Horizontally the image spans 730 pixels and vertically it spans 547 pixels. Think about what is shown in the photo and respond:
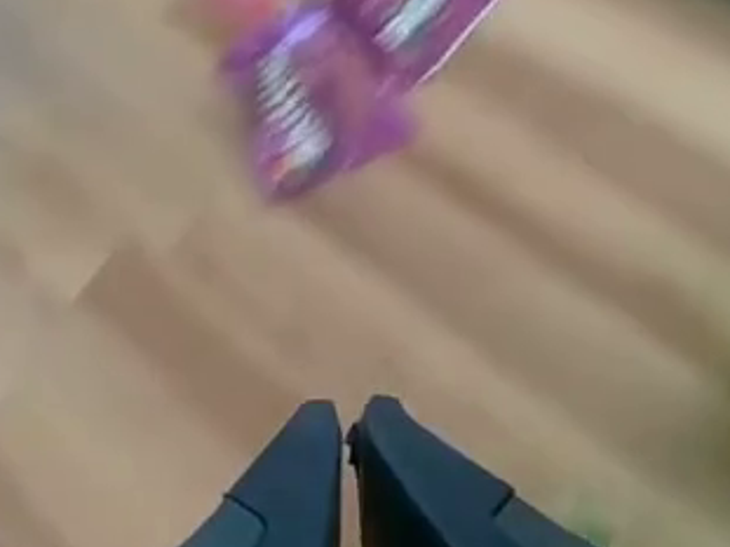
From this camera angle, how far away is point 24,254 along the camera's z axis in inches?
13.53

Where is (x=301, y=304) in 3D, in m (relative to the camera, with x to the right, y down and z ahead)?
(-0.027, 0.013, 0.321)

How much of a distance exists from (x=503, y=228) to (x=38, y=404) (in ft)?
0.698

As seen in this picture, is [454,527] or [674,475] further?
[674,475]

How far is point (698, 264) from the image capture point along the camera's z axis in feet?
1.012

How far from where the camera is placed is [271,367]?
31.5 cm

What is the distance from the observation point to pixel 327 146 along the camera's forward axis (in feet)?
1.106

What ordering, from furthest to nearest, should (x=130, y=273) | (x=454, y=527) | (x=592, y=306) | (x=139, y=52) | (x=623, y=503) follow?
(x=139, y=52) → (x=130, y=273) → (x=592, y=306) → (x=623, y=503) → (x=454, y=527)

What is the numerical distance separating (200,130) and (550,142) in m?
0.154

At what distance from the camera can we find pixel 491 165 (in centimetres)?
33.0

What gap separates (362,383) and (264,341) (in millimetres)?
45

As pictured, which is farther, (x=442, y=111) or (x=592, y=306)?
(x=442, y=111)

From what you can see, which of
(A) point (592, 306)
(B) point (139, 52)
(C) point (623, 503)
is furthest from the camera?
(B) point (139, 52)

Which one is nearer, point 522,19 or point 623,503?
point 623,503

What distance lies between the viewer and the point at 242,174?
1.123ft

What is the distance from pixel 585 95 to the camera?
1.097ft

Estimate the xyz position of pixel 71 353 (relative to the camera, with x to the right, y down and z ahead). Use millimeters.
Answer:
(-130, 35, 327)

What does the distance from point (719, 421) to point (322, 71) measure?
0.691ft

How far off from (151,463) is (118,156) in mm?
145

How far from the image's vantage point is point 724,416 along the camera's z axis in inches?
11.44

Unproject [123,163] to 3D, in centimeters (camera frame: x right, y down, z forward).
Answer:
(-11.4, -5.2, 35.2)

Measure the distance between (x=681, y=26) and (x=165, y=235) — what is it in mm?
236

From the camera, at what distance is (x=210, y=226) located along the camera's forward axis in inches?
13.26
